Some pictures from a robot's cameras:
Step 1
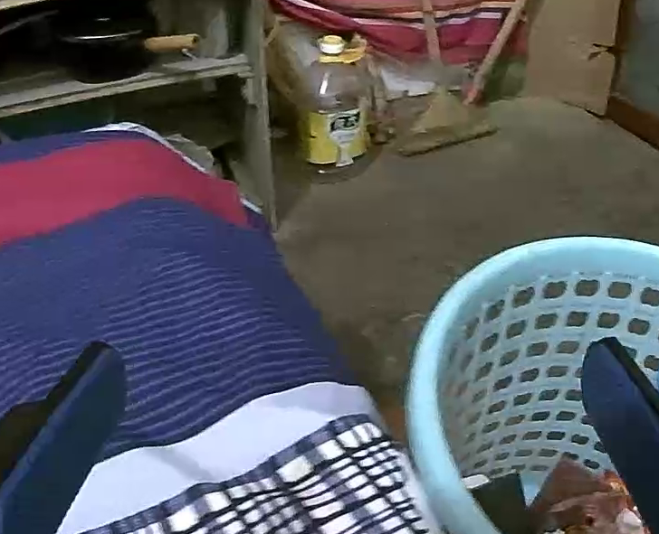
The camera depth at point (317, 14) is 131cm.
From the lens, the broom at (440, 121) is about 146cm away.
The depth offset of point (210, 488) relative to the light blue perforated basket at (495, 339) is -11cm.
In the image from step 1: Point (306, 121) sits 125cm from the camera.
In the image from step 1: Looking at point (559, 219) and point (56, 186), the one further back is point (559, 219).
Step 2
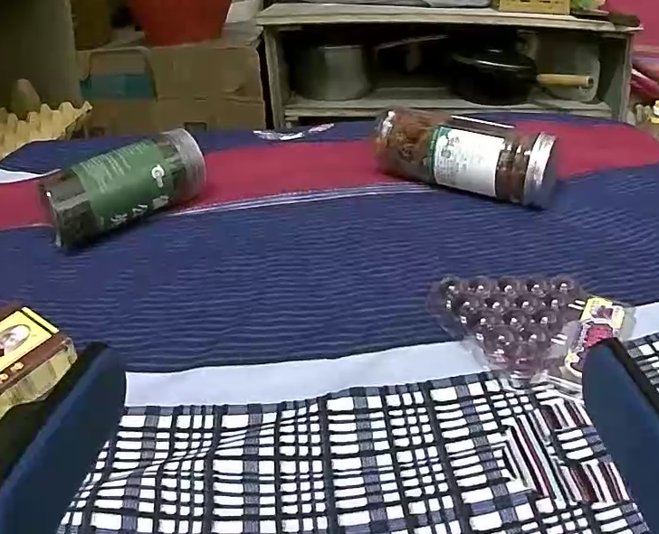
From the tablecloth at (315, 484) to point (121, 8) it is 122cm.
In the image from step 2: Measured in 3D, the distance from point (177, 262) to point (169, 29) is 75cm.
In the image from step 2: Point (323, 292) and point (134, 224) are 17cm apart.
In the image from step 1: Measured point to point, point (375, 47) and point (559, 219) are 66cm apart.
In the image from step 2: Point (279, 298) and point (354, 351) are 7cm apart.
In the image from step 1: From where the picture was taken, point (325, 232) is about 117cm away.
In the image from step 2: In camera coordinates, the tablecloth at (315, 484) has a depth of 22cm.
